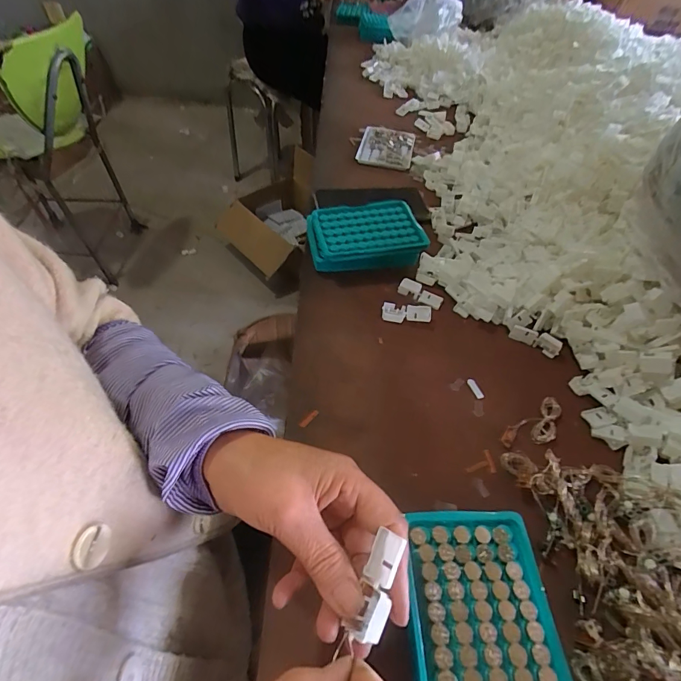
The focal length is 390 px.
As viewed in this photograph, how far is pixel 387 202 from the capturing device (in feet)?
1.77

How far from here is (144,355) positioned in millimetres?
323

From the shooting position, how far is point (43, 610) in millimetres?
196

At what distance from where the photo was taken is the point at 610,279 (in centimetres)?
44.8

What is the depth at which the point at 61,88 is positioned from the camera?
1.19 m

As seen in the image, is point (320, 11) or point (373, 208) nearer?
point (373, 208)

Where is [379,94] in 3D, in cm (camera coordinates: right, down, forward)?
(9.7, -60.1, 96.3)

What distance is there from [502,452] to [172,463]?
0.29 meters

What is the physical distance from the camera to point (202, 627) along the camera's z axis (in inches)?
12.28

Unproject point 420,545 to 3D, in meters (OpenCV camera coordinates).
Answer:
(0.058, 0.146, 0.282)

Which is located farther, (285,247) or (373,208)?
(285,247)

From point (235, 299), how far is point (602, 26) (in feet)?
4.56

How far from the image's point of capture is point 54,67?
1.10m

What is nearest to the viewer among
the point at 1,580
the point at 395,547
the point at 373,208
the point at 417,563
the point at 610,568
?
the point at 1,580

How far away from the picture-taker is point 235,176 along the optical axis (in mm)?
2183

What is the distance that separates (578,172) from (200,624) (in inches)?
26.56

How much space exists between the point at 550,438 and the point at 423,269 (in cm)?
24.4

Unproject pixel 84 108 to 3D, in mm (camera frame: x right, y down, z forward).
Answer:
(-846, -766, 1298)

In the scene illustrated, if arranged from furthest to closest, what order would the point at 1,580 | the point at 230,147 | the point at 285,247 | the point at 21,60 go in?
1. the point at 230,147
2. the point at 285,247
3. the point at 21,60
4. the point at 1,580

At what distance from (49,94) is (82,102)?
17.2 centimetres

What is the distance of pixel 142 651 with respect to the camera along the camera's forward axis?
258 mm

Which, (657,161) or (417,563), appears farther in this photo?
(657,161)

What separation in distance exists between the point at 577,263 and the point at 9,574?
539 millimetres
